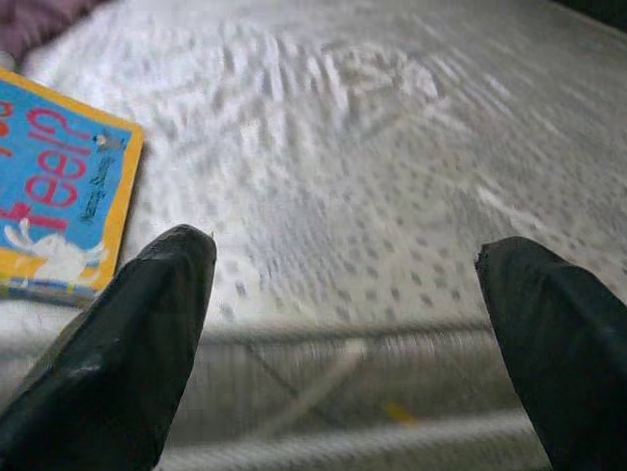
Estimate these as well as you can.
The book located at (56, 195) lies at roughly 25.4 centimetres from the camera.
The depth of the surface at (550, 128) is 51.5 centimetres.
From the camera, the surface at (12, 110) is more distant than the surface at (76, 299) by 4.5 centimetres.
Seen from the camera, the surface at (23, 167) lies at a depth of 25.1 centimetres.
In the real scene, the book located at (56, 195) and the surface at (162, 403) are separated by 23.2 centimetres, point to point.
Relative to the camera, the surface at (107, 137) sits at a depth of 30.6 centimetres.
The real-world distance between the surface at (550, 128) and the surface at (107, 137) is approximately 50.8 centimetres.
